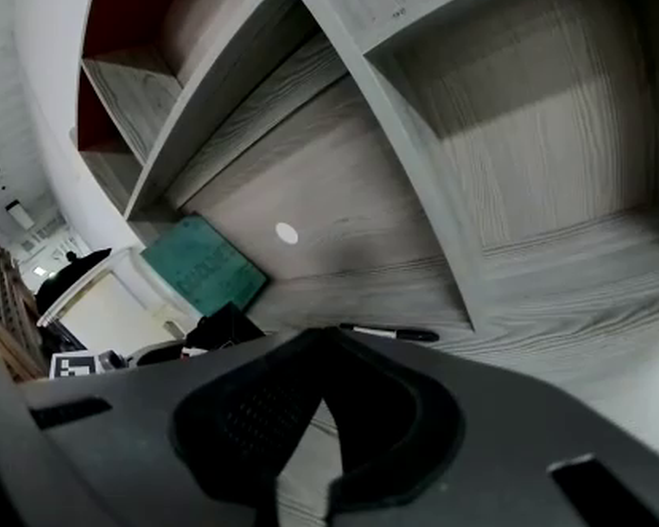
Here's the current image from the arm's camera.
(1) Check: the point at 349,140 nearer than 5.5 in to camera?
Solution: No
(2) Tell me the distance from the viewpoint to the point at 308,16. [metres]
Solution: 0.133 m
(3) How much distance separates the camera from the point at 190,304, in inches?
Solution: 18.7 in
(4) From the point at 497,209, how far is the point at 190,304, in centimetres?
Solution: 56.3 cm
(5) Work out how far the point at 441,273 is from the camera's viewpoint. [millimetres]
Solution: 317 mm
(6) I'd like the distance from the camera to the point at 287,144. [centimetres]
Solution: 30.1 cm
